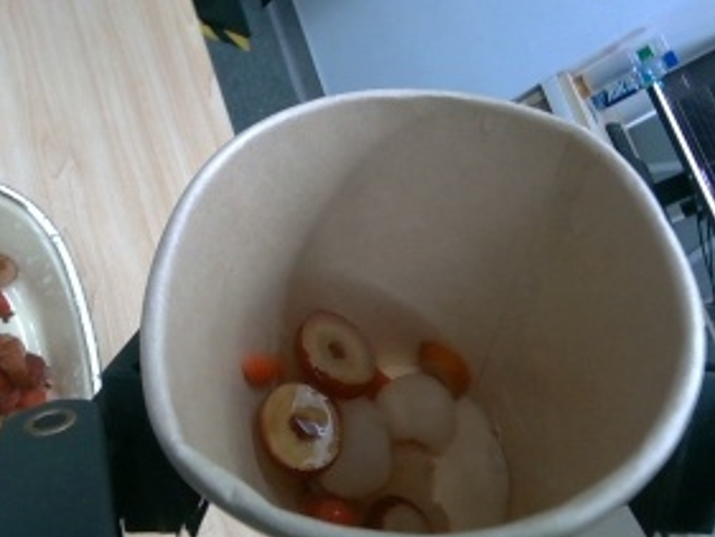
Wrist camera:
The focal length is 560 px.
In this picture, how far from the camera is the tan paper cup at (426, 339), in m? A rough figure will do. approx. 0.14 metres
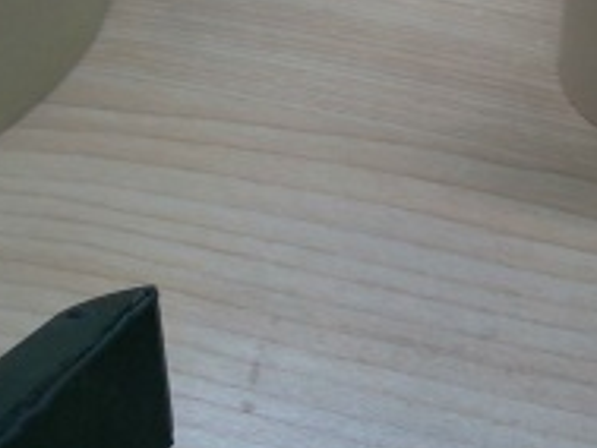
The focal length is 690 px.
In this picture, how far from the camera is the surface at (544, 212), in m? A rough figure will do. approx. 0.14 metres
